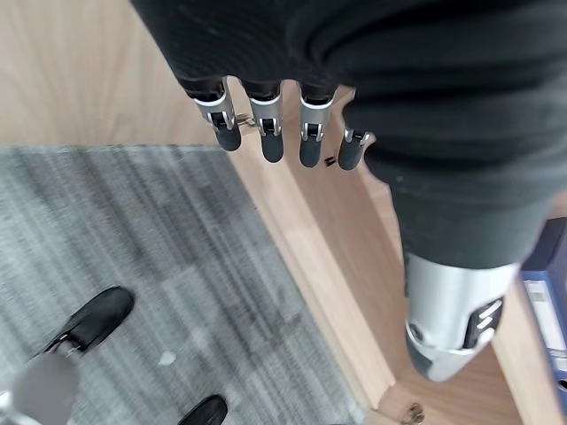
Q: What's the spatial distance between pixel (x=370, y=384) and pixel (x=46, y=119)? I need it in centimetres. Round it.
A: 87
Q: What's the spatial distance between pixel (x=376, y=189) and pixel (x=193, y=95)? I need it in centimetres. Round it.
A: 76
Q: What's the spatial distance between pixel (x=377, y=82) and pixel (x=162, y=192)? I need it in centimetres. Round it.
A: 60
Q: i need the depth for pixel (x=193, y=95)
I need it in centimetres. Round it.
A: 12
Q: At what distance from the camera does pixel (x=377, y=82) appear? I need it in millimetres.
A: 61
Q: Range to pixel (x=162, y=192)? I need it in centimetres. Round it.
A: 59
